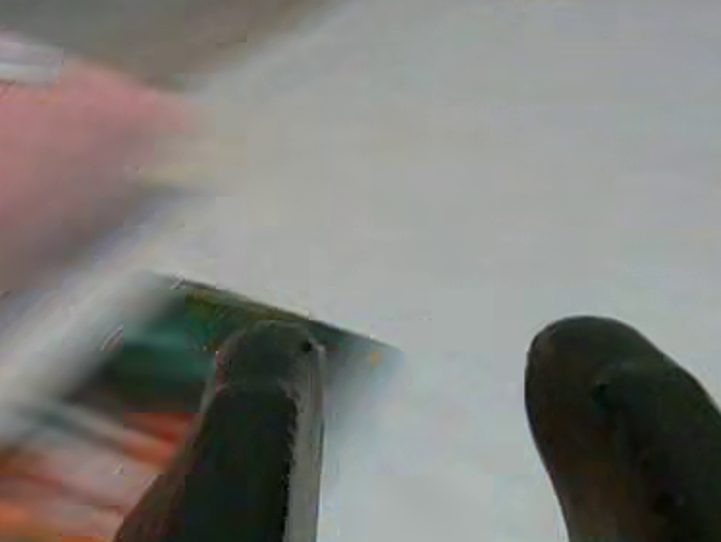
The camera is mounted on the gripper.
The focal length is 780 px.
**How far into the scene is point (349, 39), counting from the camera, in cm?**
89.9 cm

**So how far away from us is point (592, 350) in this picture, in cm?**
9.0 cm

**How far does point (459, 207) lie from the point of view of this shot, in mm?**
548 mm

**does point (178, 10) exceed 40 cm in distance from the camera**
Yes

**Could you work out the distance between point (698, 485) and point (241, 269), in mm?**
442 mm

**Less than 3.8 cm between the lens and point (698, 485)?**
No

